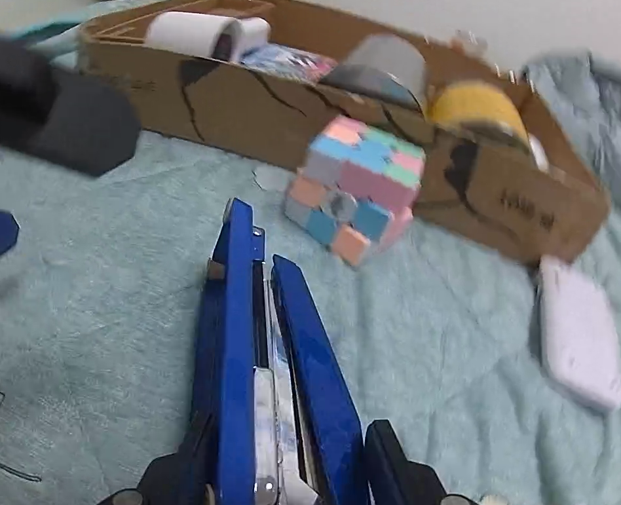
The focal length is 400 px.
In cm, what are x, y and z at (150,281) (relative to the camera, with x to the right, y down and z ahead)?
(-8.4, 1.4, 19.9)

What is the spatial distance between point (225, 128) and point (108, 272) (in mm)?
148

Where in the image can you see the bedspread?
(59,338)

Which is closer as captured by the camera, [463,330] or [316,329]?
[316,329]

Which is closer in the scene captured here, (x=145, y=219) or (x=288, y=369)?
(x=288, y=369)

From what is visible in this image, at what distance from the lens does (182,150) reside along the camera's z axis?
300 mm

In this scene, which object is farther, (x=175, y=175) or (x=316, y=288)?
(x=175, y=175)

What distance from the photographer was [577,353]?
0.21 metres

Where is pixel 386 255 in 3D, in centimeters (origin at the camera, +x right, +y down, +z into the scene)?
(4.9, 0.1, 25.7)

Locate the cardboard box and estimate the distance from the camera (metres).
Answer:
[263, 118], 0.279 metres

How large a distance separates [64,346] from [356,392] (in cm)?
14.0

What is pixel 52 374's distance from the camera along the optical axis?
0.15 m

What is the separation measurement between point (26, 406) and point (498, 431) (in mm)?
225

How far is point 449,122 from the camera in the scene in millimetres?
255

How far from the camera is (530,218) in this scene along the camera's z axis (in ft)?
0.87

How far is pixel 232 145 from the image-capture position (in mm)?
301

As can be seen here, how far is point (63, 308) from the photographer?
17.3cm

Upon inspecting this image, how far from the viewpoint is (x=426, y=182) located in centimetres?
27.5

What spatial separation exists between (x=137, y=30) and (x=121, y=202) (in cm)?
26.2

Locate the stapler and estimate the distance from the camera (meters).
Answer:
[282, 384], 0.130 meters
